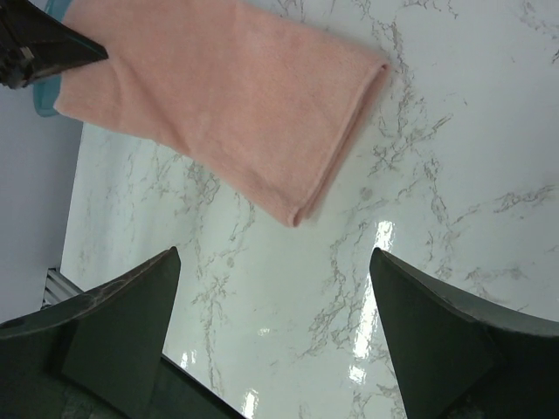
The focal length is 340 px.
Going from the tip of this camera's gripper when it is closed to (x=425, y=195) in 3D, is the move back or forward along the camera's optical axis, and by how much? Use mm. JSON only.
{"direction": "forward", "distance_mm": 144}

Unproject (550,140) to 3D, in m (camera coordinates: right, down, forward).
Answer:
(0.196, -0.050, 0.243)

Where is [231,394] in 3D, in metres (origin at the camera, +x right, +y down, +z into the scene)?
(-0.056, 0.223, 0.411)

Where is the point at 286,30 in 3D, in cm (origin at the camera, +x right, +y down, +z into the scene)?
(0.9, -19.0, 35.9)

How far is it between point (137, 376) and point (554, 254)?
0.273 m

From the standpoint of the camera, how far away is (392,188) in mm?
311

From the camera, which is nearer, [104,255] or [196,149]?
[196,149]

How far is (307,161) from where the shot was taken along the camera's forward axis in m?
0.351

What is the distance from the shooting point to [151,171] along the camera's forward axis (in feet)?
1.817

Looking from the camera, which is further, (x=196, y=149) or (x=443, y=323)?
(x=196, y=149)

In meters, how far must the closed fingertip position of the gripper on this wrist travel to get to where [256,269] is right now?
0.259

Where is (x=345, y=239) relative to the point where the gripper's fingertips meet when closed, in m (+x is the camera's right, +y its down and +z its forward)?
(0.068, 0.008, 0.187)

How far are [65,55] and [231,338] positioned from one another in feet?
1.182

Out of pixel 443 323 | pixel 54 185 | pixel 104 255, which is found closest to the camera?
pixel 443 323

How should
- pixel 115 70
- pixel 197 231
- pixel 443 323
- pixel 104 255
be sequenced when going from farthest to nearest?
1. pixel 104 255
2. pixel 197 231
3. pixel 115 70
4. pixel 443 323

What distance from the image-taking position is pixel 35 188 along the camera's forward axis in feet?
2.416

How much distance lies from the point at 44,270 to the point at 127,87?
61.2 cm

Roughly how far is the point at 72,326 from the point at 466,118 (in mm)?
303

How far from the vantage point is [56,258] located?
793 mm

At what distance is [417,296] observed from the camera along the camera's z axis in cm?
10.1

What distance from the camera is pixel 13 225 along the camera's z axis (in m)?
0.720

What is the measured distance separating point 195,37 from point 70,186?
1.837 feet

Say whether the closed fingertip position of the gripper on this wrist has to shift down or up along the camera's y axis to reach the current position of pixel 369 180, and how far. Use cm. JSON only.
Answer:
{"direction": "up", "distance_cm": 4.9}

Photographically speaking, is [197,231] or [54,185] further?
[54,185]

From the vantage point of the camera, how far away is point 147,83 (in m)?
0.391

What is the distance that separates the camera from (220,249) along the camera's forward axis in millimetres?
442

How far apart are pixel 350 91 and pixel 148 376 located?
29.0 cm
